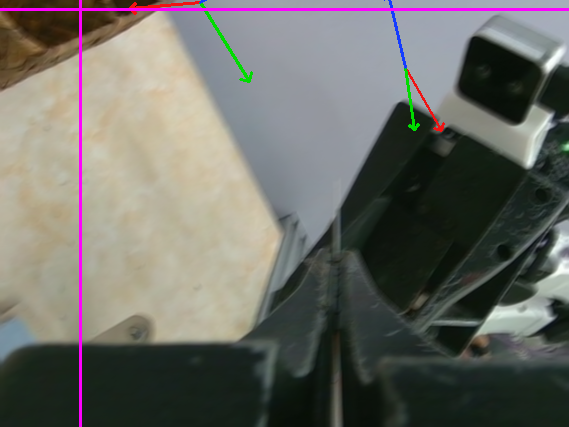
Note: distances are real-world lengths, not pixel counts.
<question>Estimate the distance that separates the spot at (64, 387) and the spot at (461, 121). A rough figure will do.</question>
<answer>0.24 m</answer>
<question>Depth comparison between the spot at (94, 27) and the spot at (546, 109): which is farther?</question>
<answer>The spot at (94, 27)</answer>
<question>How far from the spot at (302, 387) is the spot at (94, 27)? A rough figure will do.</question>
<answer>0.33 m</answer>
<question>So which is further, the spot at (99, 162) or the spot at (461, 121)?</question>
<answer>The spot at (99, 162)</answer>
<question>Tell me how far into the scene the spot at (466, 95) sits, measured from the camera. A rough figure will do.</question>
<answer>0.24 m</answer>
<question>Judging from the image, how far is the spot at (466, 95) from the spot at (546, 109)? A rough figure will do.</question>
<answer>0.04 m</answer>
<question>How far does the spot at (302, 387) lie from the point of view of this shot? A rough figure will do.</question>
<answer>0.05 m</answer>
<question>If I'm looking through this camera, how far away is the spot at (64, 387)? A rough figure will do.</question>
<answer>0.03 m</answer>
